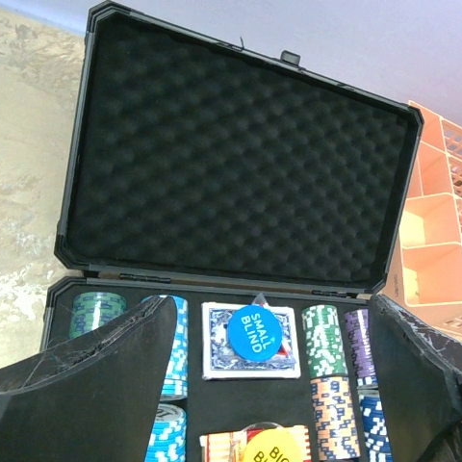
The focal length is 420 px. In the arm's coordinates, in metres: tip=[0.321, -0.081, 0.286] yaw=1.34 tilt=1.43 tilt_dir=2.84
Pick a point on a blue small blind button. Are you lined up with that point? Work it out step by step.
Blue small blind button: at (251, 332)
Spot straight below the gripper: (140, 421)
Gap right in the picture ~ 0.068 m
Gap up in the picture ~ 0.065 m
Picture right, in the arm's axes = (cos(yaw), sin(yaw)) = (cos(1.34), sin(1.34)) = (0.229, 0.973)
Picture up, in the arm's axes = (-sin(yaw), cos(yaw)) = (-0.973, 0.229)
Move = gap right * picture right + gap up * picture up = 0.068 * (0.229, 0.973) + 0.065 * (-0.973, 0.229) = (-0.048, 0.081) m
New position = tip + move = (0.321, -0.081) + (-0.048, 0.081) = (0.273, 0.000) m
Distance to move = sqrt((-0.048)**2 + 0.081**2) = 0.094 m
Lined up (within 0.02 m)? 0.094 >= 0.02, so no
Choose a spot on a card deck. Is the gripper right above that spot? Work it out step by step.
Card deck: at (282, 361)
Spot straight below the gripper: (140, 421)
Gap right in the picture ~ 0.105 m
Gap up in the picture ~ 0.049 m
Picture right, in the arm's axes = (cos(yaw), sin(yaw)) = (cos(1.34), sin(1.34)) = (0.229, 0.973)
Picture up, in the arm's axes = (-sin(yaw), cos(yaw)) = (-0.973, 0.229)
Move = gap right * picture right + gap up * picture up = 0.105 * (0.229, 0.973) + 0.049 * (-0.973, 0.229) = (-0.024, 0.113) m
New position = tip + move = (0.321, -0.081) + (-0.024, 0.113) = (0.297, 0.032) m
Distance to move = sqrt((-0.024)**2 + 0.113**2) = 0.116 m
Lined up (within 0.02 m)? 0.116 >= 0.02, so no
